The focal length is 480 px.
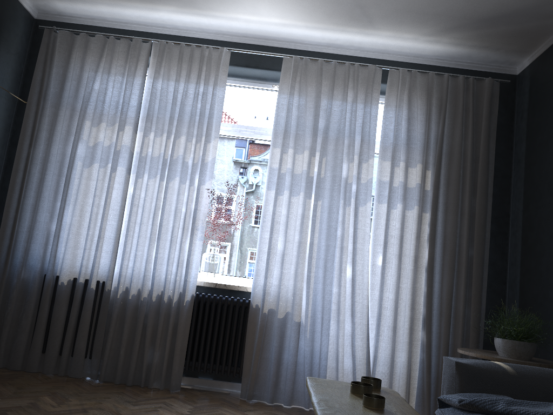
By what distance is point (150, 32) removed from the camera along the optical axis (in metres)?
4.25

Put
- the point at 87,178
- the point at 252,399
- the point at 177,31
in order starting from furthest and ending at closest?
the point at 177,31 → the point at 87,178 → the point at 252,399

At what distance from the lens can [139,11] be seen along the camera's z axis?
4033mm

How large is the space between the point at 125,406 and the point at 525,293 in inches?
117

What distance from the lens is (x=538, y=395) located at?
96.8 inches

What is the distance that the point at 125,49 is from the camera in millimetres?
4038

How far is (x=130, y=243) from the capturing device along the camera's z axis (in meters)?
3.75

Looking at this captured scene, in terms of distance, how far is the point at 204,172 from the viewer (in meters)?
3.84

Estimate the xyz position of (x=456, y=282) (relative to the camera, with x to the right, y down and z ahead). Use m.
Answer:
(1.40, 0.52, 3.74)

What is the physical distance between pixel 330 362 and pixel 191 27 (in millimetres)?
3041

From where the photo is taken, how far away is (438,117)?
3961mm

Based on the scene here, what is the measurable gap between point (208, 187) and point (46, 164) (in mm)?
1339

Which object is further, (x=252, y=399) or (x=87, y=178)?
(x=87, y=178)

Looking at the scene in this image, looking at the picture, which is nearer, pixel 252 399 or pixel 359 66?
pixel 252 399

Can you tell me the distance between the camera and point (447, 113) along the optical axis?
3964mm

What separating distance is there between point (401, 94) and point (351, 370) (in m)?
2.23

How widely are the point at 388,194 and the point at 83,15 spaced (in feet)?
10.0

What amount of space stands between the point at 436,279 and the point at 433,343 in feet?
1.60

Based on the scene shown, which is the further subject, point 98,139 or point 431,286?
point 98,139

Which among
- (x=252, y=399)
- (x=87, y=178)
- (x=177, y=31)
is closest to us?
(x=252, y=399)

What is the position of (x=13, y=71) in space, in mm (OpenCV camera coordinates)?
(-2220, -1215, 4039)

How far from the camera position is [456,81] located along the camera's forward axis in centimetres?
401

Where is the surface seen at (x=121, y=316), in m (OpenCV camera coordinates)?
(-1.20, 0.79, 3.71)
